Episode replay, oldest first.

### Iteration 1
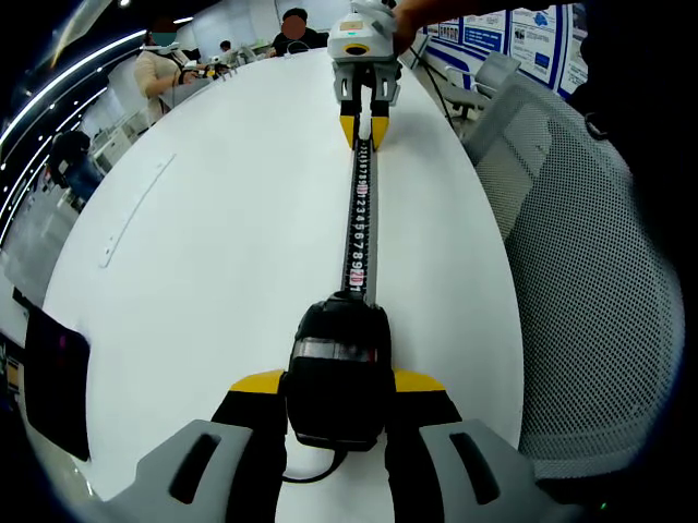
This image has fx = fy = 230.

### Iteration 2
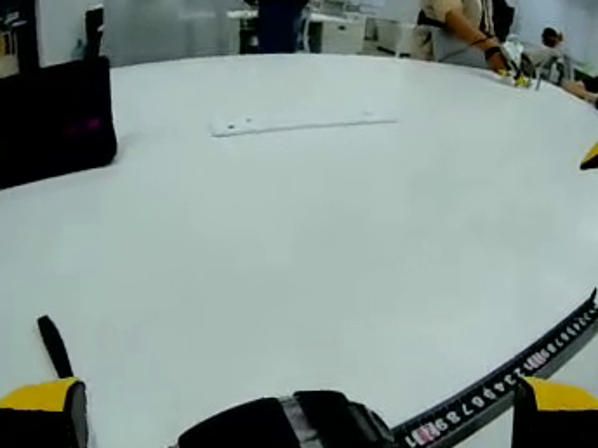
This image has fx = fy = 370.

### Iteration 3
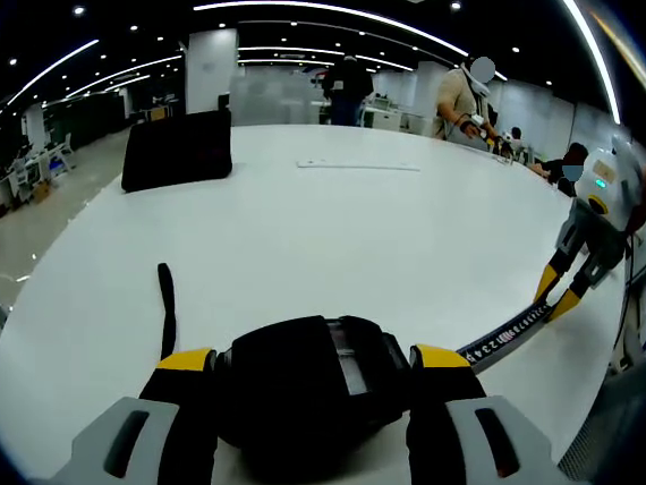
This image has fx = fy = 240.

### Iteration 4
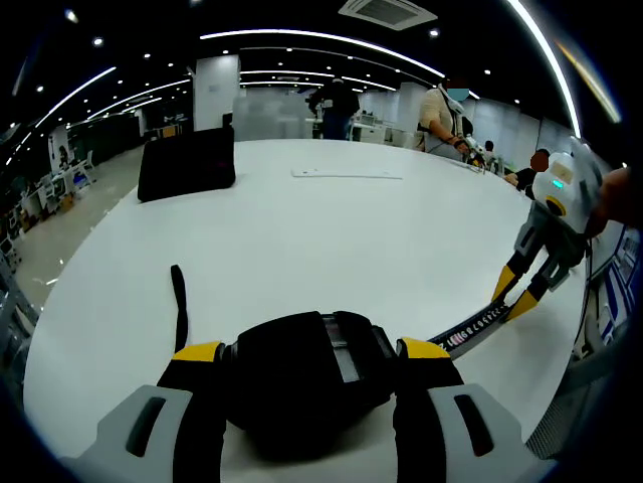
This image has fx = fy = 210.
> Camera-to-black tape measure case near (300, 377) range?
2.5 in
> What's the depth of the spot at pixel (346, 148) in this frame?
33.8 in
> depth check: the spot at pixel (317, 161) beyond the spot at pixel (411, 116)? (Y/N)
N
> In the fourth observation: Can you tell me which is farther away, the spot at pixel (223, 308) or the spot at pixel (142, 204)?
the spot at pixel (142, 204)
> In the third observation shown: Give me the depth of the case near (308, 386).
2.4 in
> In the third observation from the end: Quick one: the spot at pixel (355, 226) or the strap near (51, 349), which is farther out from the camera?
the spot at pixel (355, 226)
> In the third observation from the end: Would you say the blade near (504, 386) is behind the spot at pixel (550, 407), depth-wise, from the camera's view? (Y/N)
Y
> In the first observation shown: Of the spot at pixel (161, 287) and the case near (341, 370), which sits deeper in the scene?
the spot at pixel (161, 287)
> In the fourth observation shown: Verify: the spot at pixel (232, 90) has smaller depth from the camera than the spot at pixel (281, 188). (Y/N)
N
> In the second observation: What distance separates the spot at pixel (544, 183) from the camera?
18.3 in
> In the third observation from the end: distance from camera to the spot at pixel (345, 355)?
8.8 in
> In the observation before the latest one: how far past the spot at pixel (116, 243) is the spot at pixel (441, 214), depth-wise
5.2 in
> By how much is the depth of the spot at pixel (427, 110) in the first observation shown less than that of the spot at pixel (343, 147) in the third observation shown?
11.7 in
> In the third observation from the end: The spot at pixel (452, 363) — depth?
8.5 in
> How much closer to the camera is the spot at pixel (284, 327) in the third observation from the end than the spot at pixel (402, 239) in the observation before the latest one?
1.9 in
